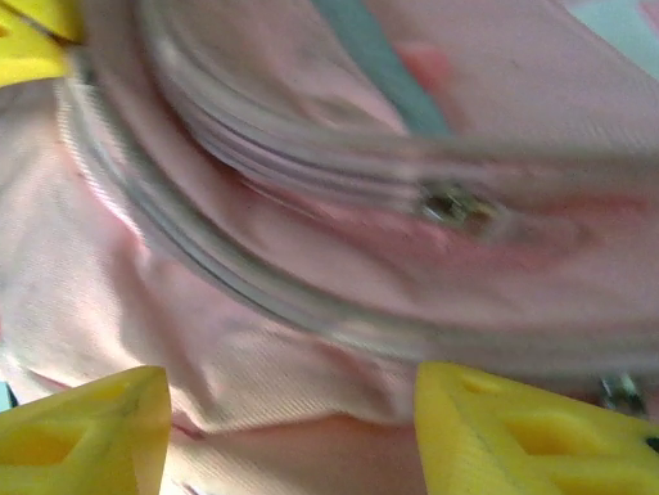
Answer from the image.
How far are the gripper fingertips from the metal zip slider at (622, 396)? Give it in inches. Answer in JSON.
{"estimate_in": 2.8}
